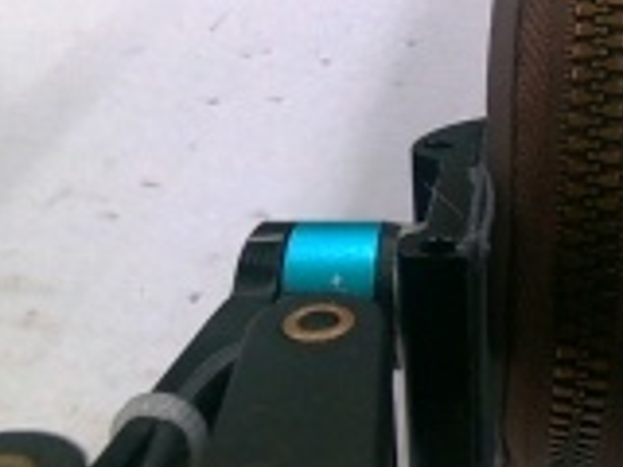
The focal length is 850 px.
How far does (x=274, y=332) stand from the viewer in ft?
0.245

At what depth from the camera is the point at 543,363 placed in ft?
0.293

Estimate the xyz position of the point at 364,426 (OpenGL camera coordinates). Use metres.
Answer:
(0.004, -0.014, -0.062)

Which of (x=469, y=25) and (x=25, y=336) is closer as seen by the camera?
(x=25, y=336)

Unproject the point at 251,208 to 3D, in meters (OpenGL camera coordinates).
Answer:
(-0.015, 0.007, -0.239)

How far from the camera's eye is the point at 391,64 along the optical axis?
0.962 feet

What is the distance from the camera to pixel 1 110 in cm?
27.3

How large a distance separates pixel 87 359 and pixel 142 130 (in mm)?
86

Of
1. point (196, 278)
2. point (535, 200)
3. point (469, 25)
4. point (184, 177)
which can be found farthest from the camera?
point (469, 25)

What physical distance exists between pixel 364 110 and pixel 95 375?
0.388 feet

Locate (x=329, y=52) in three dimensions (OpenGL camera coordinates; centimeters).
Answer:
(0.7, 6.3, -29.8)

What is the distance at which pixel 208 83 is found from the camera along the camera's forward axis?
0.931ft

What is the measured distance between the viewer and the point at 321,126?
0.872 feet

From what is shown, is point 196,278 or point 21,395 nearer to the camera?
point 21,395

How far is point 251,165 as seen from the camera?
25.2cm

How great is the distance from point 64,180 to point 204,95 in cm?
5.3

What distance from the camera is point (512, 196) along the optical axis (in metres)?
0.087

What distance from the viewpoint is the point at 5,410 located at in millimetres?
193

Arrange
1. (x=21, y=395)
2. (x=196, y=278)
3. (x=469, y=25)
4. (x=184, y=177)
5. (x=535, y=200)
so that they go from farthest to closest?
(x=469, y=25), (x=184, y=177), (x=196, y=278), (x=21, y=395), (x=535, y=200)

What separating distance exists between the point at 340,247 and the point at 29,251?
154mm

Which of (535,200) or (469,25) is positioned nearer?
(535,200)

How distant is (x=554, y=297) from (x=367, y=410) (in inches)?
1.25

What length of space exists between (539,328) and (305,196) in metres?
0.157
